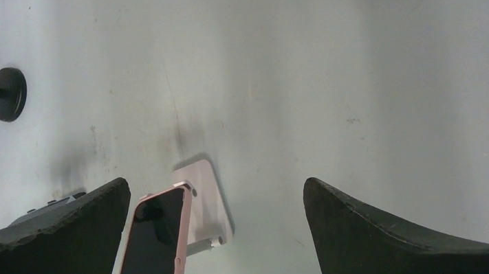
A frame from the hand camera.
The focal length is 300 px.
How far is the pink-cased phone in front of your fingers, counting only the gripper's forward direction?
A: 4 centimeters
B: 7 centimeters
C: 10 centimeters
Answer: B
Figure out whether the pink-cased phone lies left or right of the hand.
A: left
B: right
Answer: A
